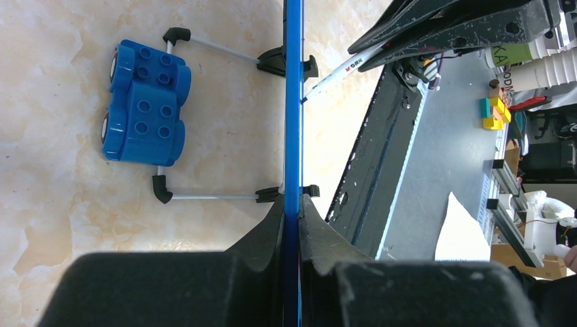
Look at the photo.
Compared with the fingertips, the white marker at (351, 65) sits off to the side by 0.05 m right.
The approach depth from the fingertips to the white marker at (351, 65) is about 0.13 m.
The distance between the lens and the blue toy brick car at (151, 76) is 0.23 m.
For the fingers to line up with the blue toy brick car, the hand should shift 0.11 m left.
